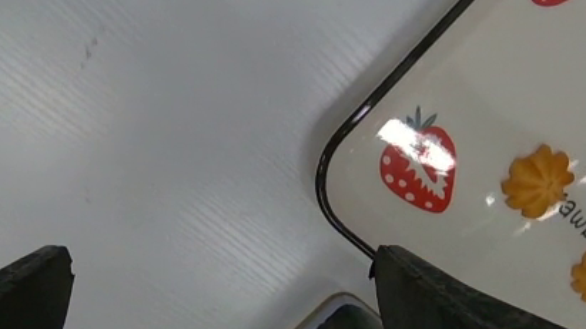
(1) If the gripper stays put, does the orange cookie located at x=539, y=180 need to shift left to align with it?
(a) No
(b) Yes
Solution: (b)
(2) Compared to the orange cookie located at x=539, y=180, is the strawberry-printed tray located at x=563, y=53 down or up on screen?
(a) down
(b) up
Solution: (b)
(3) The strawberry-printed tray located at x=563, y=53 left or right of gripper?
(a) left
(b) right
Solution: (b)
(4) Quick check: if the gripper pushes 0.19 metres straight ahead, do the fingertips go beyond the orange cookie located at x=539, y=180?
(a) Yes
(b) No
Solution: (a)
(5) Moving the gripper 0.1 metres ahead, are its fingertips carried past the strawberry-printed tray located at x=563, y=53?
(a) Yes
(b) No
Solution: (b)
